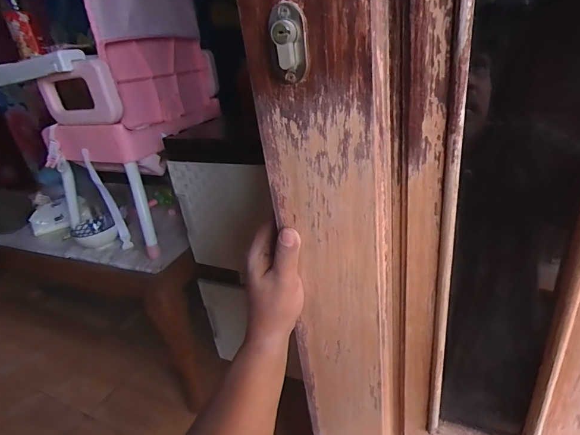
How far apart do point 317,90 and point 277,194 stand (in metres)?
0.104

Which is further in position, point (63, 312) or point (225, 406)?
point (63, 312)

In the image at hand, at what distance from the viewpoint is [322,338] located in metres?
0.387

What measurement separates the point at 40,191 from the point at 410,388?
4.116ft

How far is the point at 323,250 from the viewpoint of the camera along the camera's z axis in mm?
329

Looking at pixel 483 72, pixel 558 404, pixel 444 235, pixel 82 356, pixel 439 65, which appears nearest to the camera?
pixel 439 65

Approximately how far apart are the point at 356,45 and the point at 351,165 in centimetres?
8.9

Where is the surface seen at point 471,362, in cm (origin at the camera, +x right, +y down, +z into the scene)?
(32.8, 26.0, 61.0)

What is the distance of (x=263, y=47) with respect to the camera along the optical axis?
0.257m

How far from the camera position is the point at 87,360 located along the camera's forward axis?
1.063 meters

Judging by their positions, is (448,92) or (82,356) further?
(82,356)

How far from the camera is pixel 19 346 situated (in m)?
1.135

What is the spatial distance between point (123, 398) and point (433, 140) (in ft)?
3.384

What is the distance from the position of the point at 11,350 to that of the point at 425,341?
132.6 centimetres

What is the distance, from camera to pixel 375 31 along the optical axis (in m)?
0.223

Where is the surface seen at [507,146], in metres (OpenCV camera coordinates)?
(0.352, -0.115, 0.527)

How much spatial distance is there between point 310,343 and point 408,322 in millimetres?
124

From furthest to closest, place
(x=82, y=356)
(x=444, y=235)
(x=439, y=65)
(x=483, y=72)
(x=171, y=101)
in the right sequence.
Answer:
(x=82, y=356) → (x=171, y=101) → (x=483, y=72) → (x=444, y=235) → (x=439, y=65)

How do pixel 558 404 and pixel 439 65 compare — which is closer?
pixel 439 65

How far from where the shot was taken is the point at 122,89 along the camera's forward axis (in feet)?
2.304

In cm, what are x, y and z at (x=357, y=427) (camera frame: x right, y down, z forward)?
(8.7, 26.8, 44.5)

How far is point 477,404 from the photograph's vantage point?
610mm

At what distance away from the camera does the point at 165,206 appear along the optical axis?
1.041 meters
